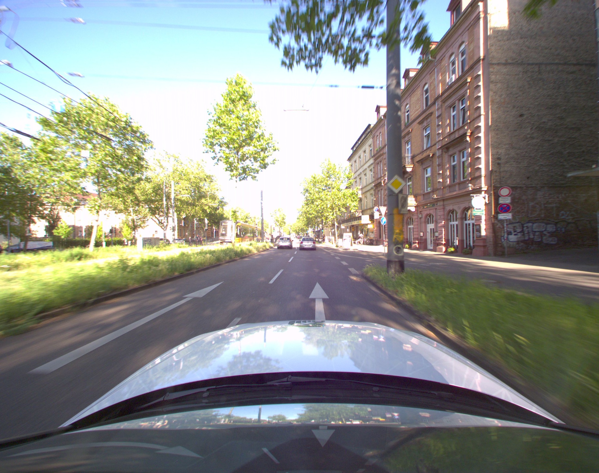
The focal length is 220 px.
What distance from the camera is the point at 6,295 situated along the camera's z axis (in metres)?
3.78

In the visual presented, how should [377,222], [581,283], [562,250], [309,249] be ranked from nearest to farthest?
[581,283]
[562,250]
[309,249]
[377,222]

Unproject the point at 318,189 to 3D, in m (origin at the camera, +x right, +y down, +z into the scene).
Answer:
(2.30, -6.96, 34.50)

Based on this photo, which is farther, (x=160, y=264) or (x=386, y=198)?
(x=386, y=198)

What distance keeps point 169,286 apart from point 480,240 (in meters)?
17.2

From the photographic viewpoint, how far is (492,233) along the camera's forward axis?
13.8m

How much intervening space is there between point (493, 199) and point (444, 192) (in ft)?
14.0

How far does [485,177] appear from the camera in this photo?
46.3 feet

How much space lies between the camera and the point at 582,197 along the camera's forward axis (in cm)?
1388

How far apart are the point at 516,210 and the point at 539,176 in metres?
2.61

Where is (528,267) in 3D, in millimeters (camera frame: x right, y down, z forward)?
(9760, 1375, 9734)

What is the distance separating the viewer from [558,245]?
45.6 feet

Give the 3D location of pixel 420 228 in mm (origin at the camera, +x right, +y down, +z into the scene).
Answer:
(11000, -627, 21176)

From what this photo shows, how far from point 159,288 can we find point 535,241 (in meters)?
19.9

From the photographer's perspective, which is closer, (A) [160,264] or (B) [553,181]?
(A) [160,264]

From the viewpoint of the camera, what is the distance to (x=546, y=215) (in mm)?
13842

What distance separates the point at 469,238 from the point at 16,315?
66.8 feet

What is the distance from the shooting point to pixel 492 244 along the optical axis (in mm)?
13767

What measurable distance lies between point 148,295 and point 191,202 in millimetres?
56577

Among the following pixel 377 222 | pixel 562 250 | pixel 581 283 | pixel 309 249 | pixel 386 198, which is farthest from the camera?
pixel 377 222

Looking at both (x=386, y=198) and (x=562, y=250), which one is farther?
(x=386, y=198)

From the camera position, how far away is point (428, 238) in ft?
67.3

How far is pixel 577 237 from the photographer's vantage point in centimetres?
1398
